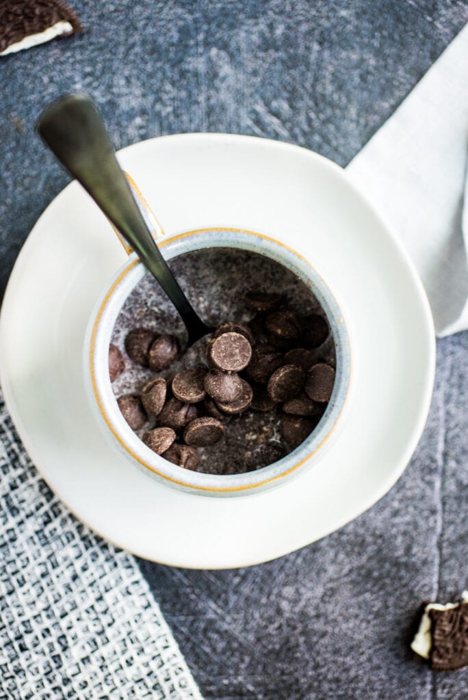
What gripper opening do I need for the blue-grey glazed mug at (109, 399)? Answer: approximately 9.2 centimeters
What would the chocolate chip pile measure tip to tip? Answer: approximately 7.9 centimeters
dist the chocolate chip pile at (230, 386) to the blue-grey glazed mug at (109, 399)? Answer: approximately 4.5 centimeters
